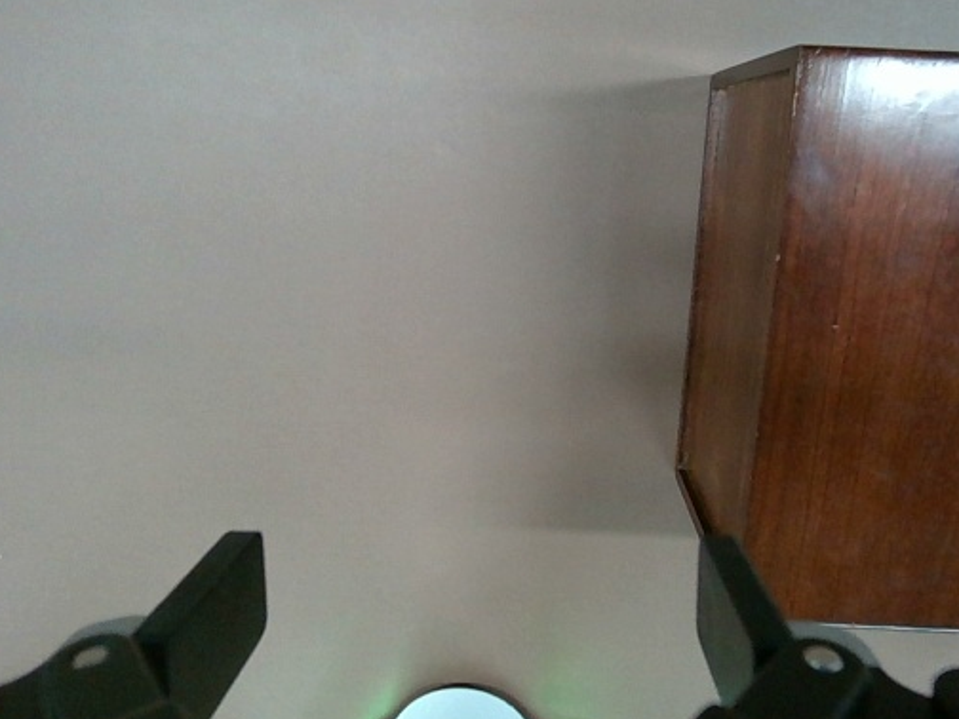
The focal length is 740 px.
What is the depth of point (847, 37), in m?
0.58
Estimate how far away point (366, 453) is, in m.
0.67
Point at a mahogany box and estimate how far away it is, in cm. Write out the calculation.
Location: (921, 347)
Opposite edges: (899, 622), (925, 54)
Apparent size = √((925 − 899)² + (622 − 54)²) = 569 px
True size ≈ 33.6 cm
Depth = focal length × true size / apparent size = 740 × 33.6 / 569 = 43.7 cm
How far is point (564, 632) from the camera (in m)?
0.70
